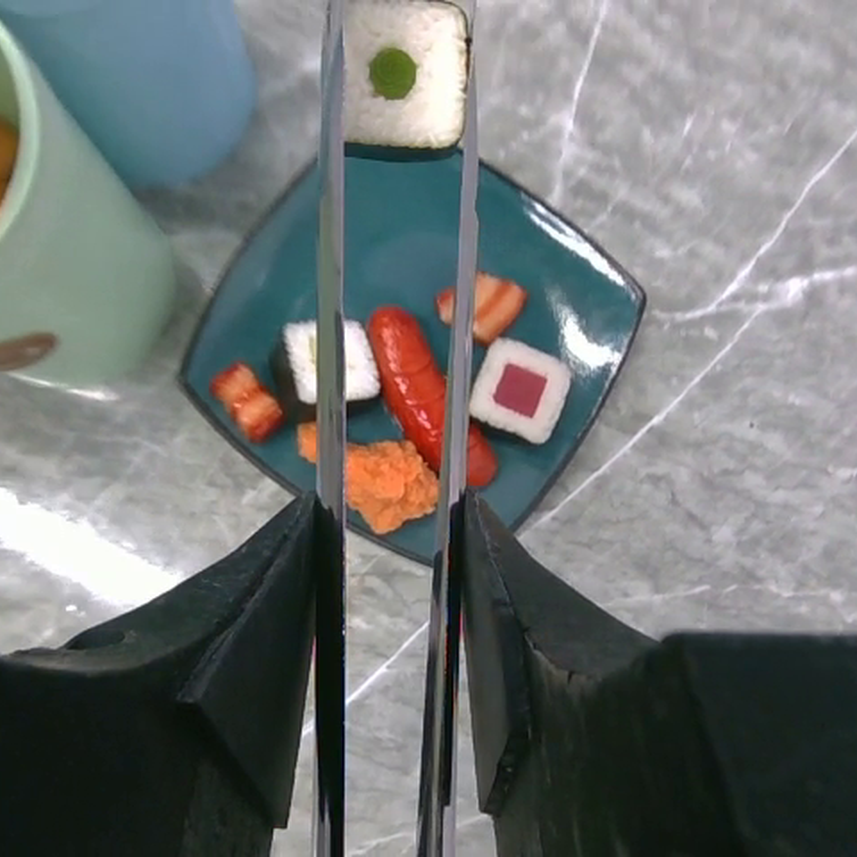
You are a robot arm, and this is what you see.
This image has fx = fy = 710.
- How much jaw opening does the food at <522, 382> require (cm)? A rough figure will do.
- ~4 cm
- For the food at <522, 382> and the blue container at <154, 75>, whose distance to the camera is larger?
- the food
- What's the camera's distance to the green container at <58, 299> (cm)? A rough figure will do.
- ~24 cm
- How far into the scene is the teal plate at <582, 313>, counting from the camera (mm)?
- ~348 mm
